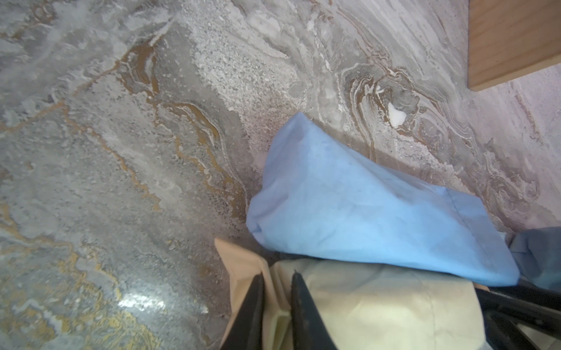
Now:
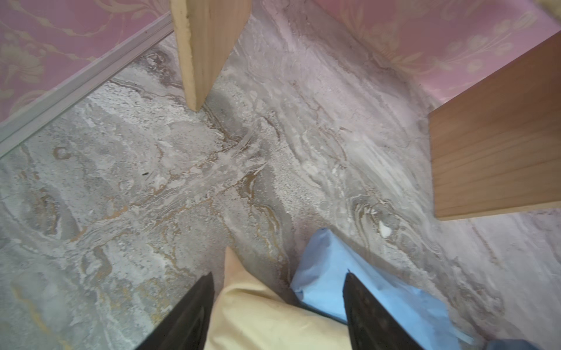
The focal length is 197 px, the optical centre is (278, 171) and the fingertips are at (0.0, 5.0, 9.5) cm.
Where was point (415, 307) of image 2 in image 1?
[448, 211]
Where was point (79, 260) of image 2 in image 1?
out of view
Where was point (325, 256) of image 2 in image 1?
[297, 157]
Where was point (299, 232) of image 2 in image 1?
[256, 139]
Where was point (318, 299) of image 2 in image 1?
[286, 235]
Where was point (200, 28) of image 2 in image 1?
out of view
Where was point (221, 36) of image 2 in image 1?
out of view
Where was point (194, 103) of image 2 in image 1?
out of view
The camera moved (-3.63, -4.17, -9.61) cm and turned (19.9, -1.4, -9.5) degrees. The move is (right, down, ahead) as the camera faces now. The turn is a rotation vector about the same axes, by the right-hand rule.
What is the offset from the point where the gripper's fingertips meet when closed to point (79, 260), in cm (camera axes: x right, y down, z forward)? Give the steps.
Match in image 1: out of view, so can't triangulate
Depth by eye ≈ 16.6 cm
Right of the camera ≈ -16.8 cm
Down from the camera ≈ 7.0 cm
Offset = (right, down, depth) − fingertips = (-16.8, 7.0, 16.6) − (0.0, 5.0, 9.5) = (-16.8, 2.0, 7.1) cm
Between the fingers? no
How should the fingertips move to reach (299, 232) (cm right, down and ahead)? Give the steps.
Match in image 1: (256, 139)
Lens distortion: small
Without the rotation = (256, 139) rotated by (-19.9, 1.4, 9.5) degrees = (261, 205)
Shift in x = 261 − 299 = -38 px
Pixels from centre = 261 − 278 = -17 px
Depth = (focal length × move right − pixels from centre × move ahead) / shift = (197 × (-3.63) − (-17) × (-9.61)) / (-38) = (-715.11 − 163.37) / (-38) = -878.48 / (-38) = 23.1 cm
Right of the camera ≈ 2.4 cm
Down from the camera ≈ 6.6 cm
Offset = (right, down, depth) − fingertips = (2.4, 6.6, 23.1) − (0.0, 5.0, 9.5) = (2.4, 1.6, 13.6) cm
Between the fingers? no
